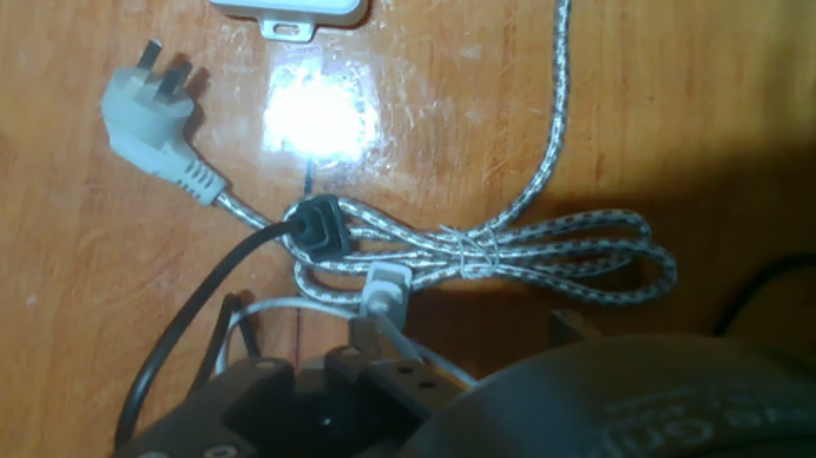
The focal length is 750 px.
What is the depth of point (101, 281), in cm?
35.2
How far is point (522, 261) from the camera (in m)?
0.320
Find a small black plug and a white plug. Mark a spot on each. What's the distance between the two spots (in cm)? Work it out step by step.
Small black plug: pixel (321, 239), depth ~ 30.3 cm
White plug: pixel (147, 106), depth ~ 31.6 cm
Gap across the image ~ 9.1 cm
Depth gap = 31.6 - 30.3 = 1.3 cm
Straight-line distance = sqrt(gap across the image**2 + depth gap**2) = sqrt(9.1**2 + 1.3**2) = 9.2 cm
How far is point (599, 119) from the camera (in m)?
0.332
